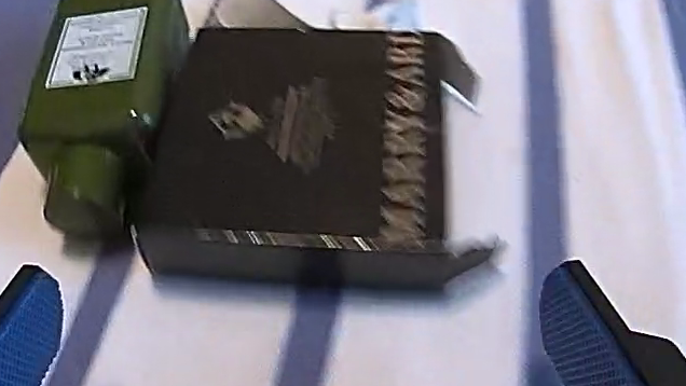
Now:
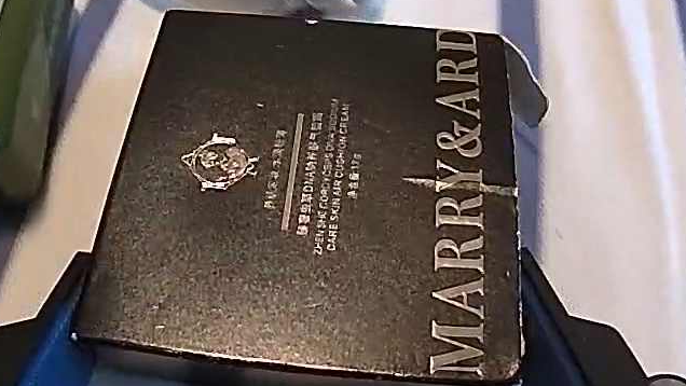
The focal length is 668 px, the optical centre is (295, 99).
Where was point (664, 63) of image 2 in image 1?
[656, 59]
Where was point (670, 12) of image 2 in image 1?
[661, 22]
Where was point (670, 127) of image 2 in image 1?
[661, 106]
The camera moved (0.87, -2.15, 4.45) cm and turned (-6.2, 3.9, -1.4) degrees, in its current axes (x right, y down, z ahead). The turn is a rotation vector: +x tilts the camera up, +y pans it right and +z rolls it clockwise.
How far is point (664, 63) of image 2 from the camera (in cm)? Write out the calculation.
Same point in image 1: (656, 59)
Lens distortion: too large to triangulate
Depth ~ 15.0 cm
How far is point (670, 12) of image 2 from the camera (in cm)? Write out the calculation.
Same point in image 1: (661, 22)
Lens distortion: too large to triangulate
Depth ~ 16.1 cm
